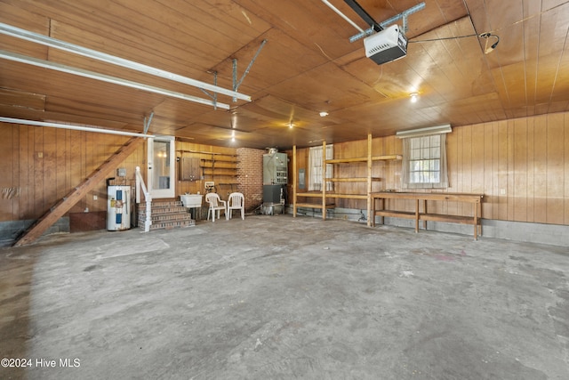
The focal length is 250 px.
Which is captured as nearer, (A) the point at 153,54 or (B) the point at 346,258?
(A) the point at 153,54

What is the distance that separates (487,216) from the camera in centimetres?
620

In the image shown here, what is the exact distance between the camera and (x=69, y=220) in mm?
6523

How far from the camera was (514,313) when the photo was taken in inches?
98.1

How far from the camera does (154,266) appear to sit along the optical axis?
3.88 meters

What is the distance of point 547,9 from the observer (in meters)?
2.18

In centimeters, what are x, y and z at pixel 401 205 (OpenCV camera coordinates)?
(359, 46, 768)

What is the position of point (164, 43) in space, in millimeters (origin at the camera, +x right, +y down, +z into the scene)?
(-1309, -1606, 2738)

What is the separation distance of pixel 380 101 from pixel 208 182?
6.73 meters

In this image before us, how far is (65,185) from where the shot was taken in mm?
6500

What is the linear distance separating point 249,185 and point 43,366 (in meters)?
8.88

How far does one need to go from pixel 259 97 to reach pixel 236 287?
3097 millimetres

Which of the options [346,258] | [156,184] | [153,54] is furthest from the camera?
[156,184]

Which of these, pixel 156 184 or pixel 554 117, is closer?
pixel 554 117

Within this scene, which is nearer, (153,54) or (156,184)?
(153,54)

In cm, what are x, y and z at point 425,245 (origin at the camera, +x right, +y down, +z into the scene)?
(295, 115, 524)

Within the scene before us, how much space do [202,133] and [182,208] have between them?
2485mm

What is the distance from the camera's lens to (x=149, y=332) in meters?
2.18

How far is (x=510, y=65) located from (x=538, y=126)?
363 cm

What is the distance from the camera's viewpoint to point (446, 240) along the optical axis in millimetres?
5641

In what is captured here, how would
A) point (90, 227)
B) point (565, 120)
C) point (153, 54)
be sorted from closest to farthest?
1. point (153, 54)
2. point (565, 120)
3. point (90, 227)

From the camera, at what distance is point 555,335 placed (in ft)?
7.04

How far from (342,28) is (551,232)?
6.49 metres
